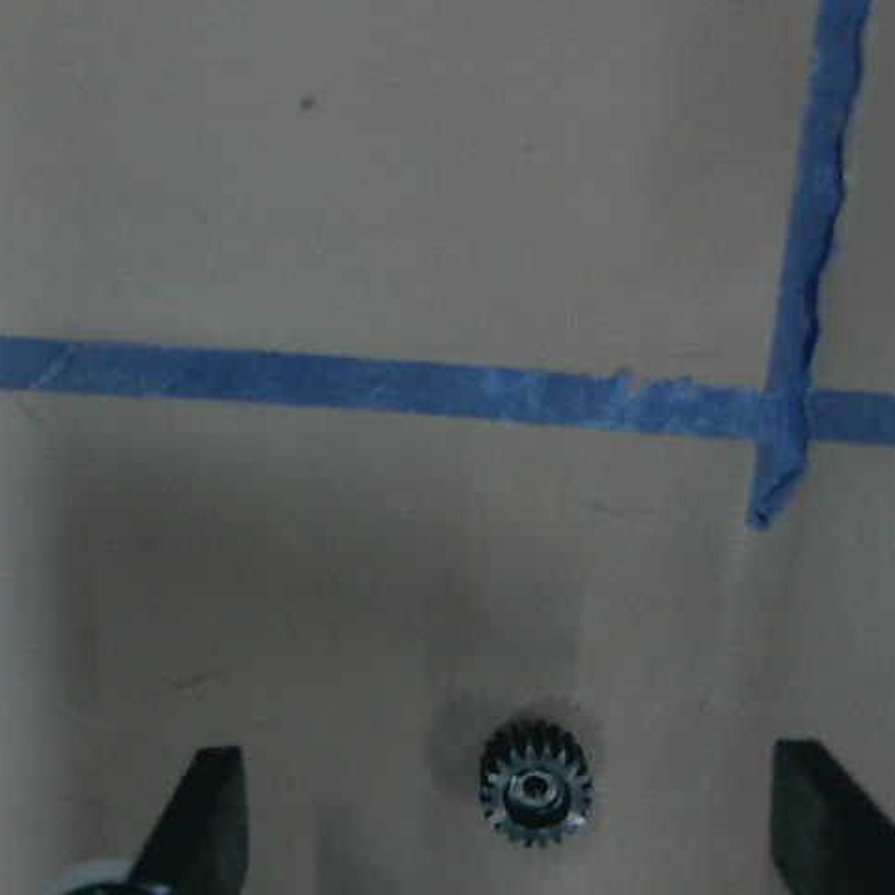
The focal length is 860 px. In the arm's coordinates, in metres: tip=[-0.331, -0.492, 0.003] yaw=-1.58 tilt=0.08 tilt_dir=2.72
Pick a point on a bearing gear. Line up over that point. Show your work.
Bearing gear: pixel (536, 784)
Spot straight below the gripper: (499, 725)
Offset right in the picture ≈ 0.007 m
Offset up in the picture ≈ -0.011 m
Picture right, in the arm's axes = (cos(yaw), sin(yaw)) = (cos(-1.58), sin(-1.58)) = (-0.009, -1.000)
Picture up, in the arm's axes = (-sin(yaw), cos(yaw)) = (1.000, -0.009)
Move = offset right · picture right + offset up · picture up = 0.007 · (-0.009, -1.000) + (-0.011) · (1.000, -0.009) = (-0.011, -0.007) m
Target = tip + move = (-0.331, -0.492) + (-0.011, -0.007) = (-0.342, -0.499) m
Length of the move = √((-0.011)² + (-0.007)²) = 0.013 m
Lined up to begin with (within 0.02 m)? 0.013 < 0.02, so yes
